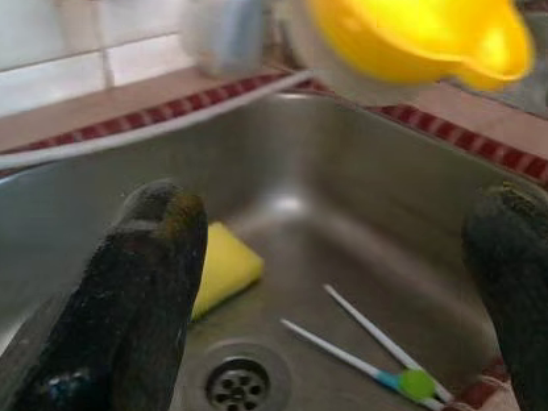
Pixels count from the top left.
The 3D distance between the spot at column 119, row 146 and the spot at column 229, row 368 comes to 7.9 in.
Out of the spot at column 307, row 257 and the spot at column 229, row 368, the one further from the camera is the spot at column 307, row 257.
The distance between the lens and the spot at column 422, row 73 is 10.0 in.
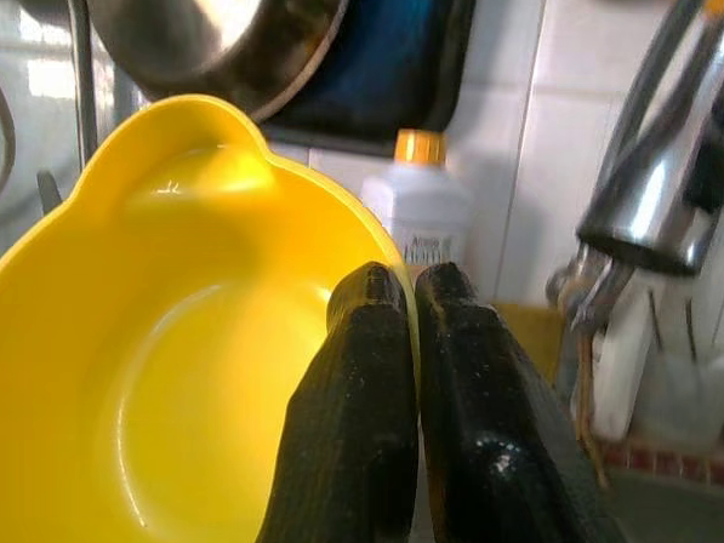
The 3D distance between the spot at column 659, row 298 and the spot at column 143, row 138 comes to 14.9 in.
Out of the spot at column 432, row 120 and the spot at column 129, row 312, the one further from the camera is the spot at column 432, row 120.
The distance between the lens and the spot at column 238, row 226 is 5.8 in.
